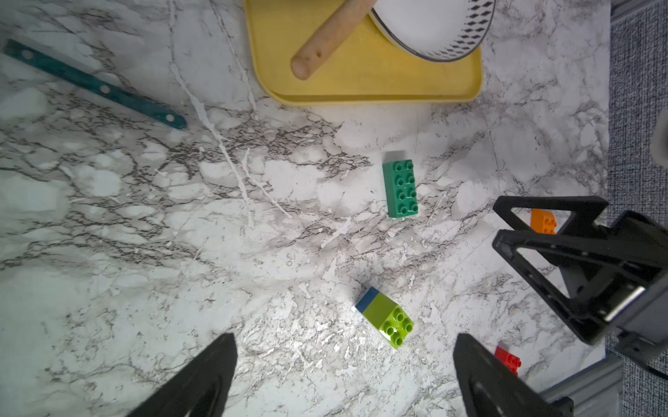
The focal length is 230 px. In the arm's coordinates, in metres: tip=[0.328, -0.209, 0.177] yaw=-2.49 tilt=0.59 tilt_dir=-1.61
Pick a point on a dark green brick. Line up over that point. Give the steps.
Dark green brick: pixel (397, 171)
Spot straight below the gripper: (281, 260)
Gap right in the picture ≈ 0.128 m
Gap up in the picture ≈ 0.090 m
Picture right, in the arm's axes = (cos(yaw), sin(yaw)) = (cos(-2.49), sin(-2.49)) = (-0.795, -0.606)
Picture up, in the arm's axes = (-sin(yaw), cos(yaw)) = (0.606, -0.795)
Move = gap right × picture right + gap up × picture up = 0.128 × (-0.795, -0.606) + 0.090 × (0.606, -0.795) = (-0.047, -0.149) m
Goal = tip + move = (0.328, -0.209) + (-0.047, -0.149) = (0.281, -0.358) m
Length of the move = √((-0.047)² + (-0.149)²) = 0.156 m
Already lined up (within 0.02 m)? 0.156 ≥ 0.02, so no
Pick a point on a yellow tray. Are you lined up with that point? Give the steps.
Yellow tray: pixel (370, 71)
Spot straight below the gripper: (281, 260)
Gap right in the picture ≈ 0.102 m
Gap up in the picture ≈ 0.199 m
Picture right, in the arm's axes = (cos(yaw), sin(yaw)) = (cos(-2.49), sin(-2.49)) = (-0.795, -0.606)
Picture up, in the arm's axes = (-sin(yaw), cos(yaw)) = (0.606, -0.795)
Move = gap right × picture right + gap up × picture up = 0.102 × (-0.795, -0.606) + 0.199 × (0.606, -0.795) = (0.040, -0.220) m
Goal = tip + move = (0.328, -0.209) + (0.040, -0.220) = (0.368, -0.429) m
Length of the move = √(0.040² + (-0.220)²) = 0.224 m
Lined up (within 0.02 m)? 0.224 ≥ 0.02, so no
